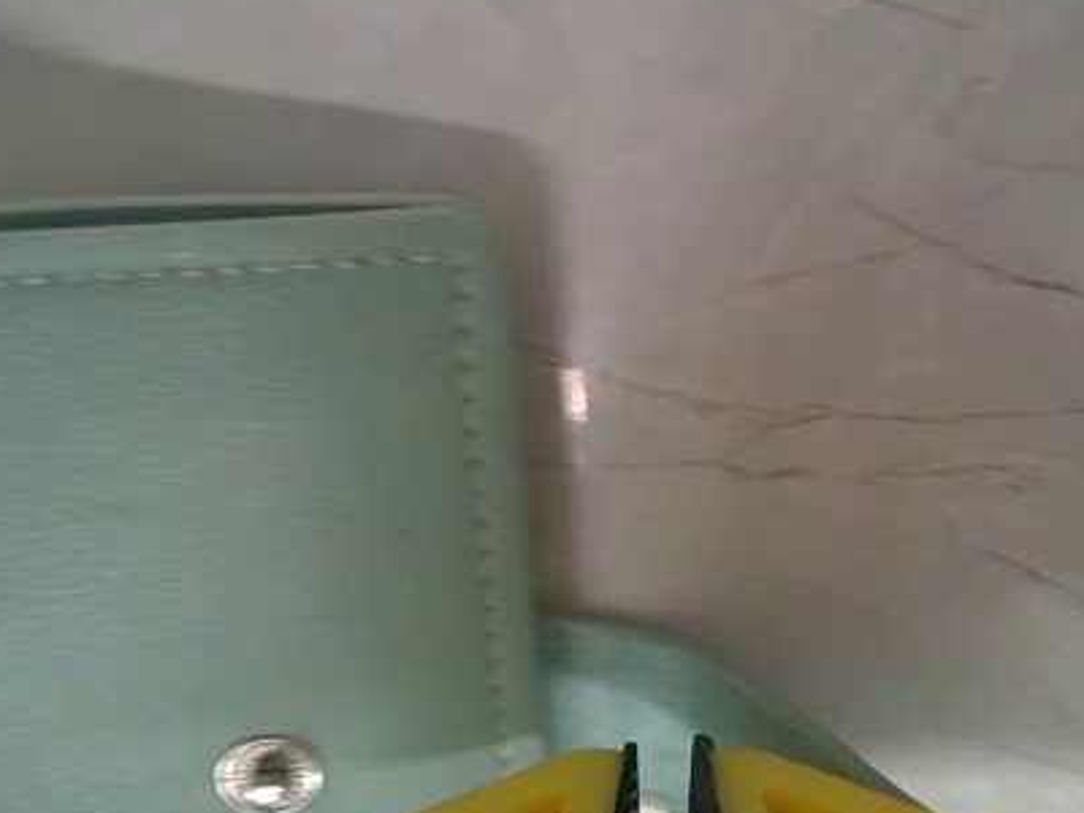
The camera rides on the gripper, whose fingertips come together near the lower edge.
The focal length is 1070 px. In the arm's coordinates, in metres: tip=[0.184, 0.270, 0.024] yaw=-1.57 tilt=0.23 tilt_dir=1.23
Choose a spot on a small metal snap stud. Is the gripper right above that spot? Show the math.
Small metal snap stud: at (266, 773)
Going straight down, the gripper lands at: (689, 714)
Offset right in the picture ~ -0.038 m
Offset up in the picture ~ -0.002 m
Picture right, in the arm's axes = (cos(yaw), sin(yaw)) = (cos(-1.57), sin(-1.57)) = (0.001, -1.000)
Picture up, in the arm's axes = (-sin(yaw), cos(yaw)) = (1.000, 0.001)
Move = offset right * picture right + offset up * picture up = -0.038 * (0.001, -1.000) + (-0.002) * (1.000, 0.001) = (-0.002, 0.038) m
Goal = tip + move = (0.184, 0.270) + (-0.002, 0.038) = (0.182, 0.308) m
Length of the move = sqrt((-0.002)**2 + 0.038**2) = 0.038 m
Lined up (within 0.02 m)? 0.038 >= 0.02, so no
